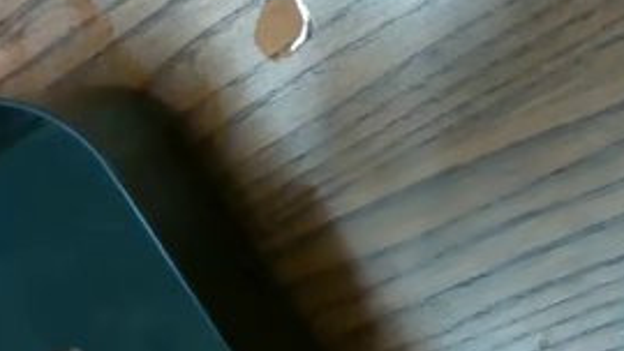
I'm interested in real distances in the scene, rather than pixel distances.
Straight-line distance, the point at (172,262) to the point at (211,35): 5.4 cm.
Looking through the camera, the point at (172,262) is about 15.2 cm away.
Subtracting the depth of the point at (144,155) from that of the point at (137,322) gives 3.9 cm.
The estimated depth of the point at (211,35) from the camera is 17.6 cm.
The range from the camera to the point at (149,116) is 18.0 cm.
The distance from the camera to the point at (350,19) is 16.7 cm.
As far as I can tell, the point at (421,176) is 17.5 cm from the camera.
